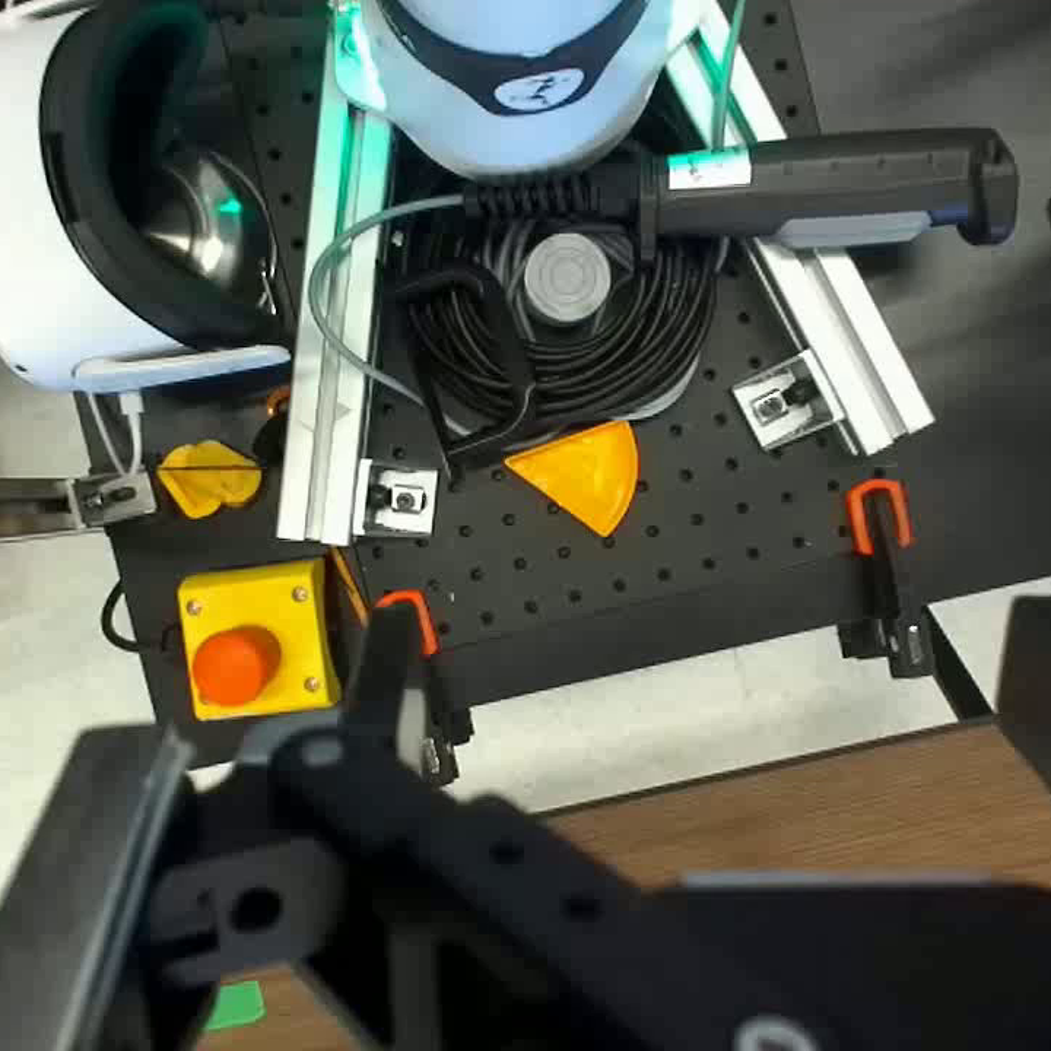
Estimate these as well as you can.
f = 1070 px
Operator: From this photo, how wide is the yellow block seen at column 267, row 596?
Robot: About 71mm
